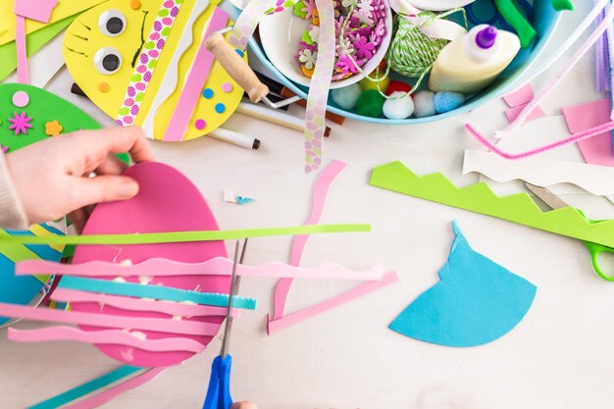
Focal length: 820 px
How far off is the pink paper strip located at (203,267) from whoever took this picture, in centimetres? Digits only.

64.9

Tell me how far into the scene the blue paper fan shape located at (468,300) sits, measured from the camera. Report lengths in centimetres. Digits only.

73.2

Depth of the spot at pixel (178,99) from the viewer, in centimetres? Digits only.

75.2

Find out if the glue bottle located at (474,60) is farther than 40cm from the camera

yes

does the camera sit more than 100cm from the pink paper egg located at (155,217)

no

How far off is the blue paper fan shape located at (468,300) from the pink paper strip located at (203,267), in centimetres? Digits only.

24.4

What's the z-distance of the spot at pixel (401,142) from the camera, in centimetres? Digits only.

75.5

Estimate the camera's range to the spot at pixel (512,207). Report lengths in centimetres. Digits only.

73.9

